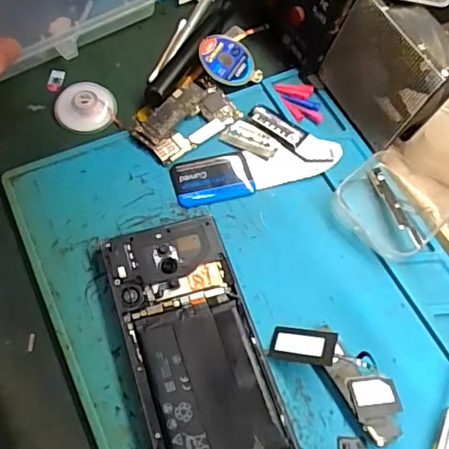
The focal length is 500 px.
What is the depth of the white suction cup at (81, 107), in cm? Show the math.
Edge pixels: (53, 107), (117, 107)
Actual size ≈ 4.7 cm
Size in the image = 117 - 53 = 64 px
Distance from the camera = focal length * actual size / size in the image = 500 * 4.7 / 64 = 36.7 cm
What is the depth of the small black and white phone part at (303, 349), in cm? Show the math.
Edge pixels: (271, 340), (335, 351)
Actual size ≈ 3.8 cm
Size in the image = sqrt((335 - 271)^2 + (351 - 340)^2) = 65 px
Distance from the camera = focal length * actual size / size in the image = 500 * 3.8 / 65 = 29.2 cm
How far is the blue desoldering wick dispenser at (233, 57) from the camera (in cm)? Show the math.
Edge pixels: (199, 61), (254, 61)
Actual size ≈ 4.2 cm
Size in the image = 254 - 199 = 55 px
Distance from the camera = focal length * actual size / size in the image = 500 * 4.2 / 55 = 38.2 cm
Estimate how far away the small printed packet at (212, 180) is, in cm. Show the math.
Edge pixels: (173, 188), (250, 172)
Actual size ≈ 5.4 cm
Size in the image = sqrt((250 - 173)^2 + (188 - 172)^2) = 79 px
Distance from the camera = focal length * actual size / size in the image = 500 * 5.4 / 79 = 34.2 cm
